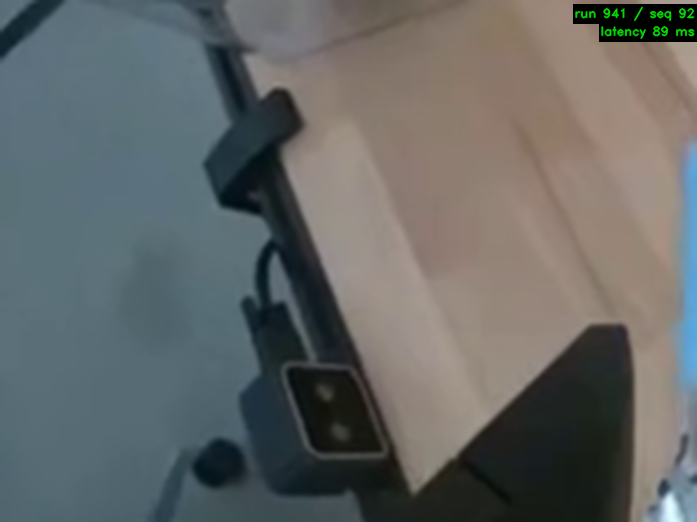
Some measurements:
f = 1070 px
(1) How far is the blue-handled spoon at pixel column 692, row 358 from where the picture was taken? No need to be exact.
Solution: The estimated depth of the blue-handled spoon at pixel column 692, row 358 from the camera is 0.4 m.
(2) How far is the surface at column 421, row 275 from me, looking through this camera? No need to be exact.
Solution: The camera's distance to the surface at column 421, row 275 comes out to 0.5 m.
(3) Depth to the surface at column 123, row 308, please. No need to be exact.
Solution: The camera is separated from the surface at column 123, row 308 by 1.9 m.
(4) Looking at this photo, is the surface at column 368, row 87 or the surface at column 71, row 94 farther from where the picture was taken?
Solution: Comparing how far the surface at column 368, row 87 and the surface at column 71, row 94 are from the camera, the farther is the surface at column 71, row 94.
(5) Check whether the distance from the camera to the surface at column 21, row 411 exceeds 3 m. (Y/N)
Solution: N
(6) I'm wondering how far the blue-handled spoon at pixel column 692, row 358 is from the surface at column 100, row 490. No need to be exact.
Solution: The blue-handled spoon at pixel column 692, row 358 lies at a distance from the surface at column 100, row 490 of about 1.6 m.
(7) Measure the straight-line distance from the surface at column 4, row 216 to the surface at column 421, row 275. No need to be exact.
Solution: Measured point to point, the surface at column 4, row 216 and the surface at column 421, row 275 are 1.8 m apart.
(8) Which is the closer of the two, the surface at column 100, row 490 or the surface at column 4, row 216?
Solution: Of the surface at column 4, row 216 and the surface at column 100, row 490, the one nearer the lens is the surface at column 100, row 490.
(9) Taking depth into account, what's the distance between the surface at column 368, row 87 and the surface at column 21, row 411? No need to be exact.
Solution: Measured in 3D, the distance from the surface at column 368, row 87 to the surface at column 21, row 411 is 1.6 m.
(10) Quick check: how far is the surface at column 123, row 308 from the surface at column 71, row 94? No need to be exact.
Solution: The real-world distance between the surface at column 123, row 308 and the surface at column 71, row 94 is approximately 0.5 m.
